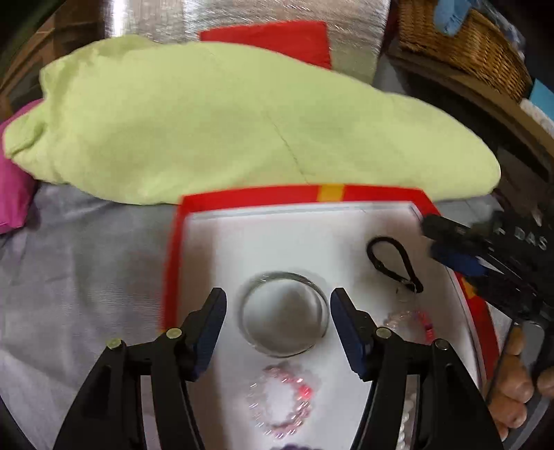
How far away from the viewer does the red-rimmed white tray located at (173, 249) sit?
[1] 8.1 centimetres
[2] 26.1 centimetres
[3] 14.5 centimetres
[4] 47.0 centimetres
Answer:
3
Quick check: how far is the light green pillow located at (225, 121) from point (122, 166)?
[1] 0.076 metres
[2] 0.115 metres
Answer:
2
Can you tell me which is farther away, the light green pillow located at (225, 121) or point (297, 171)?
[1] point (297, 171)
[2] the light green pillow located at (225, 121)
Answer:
1
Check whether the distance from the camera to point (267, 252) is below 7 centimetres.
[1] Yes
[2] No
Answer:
2
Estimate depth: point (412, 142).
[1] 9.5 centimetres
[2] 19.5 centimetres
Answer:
2
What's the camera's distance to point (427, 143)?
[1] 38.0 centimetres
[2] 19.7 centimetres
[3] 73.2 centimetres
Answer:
2
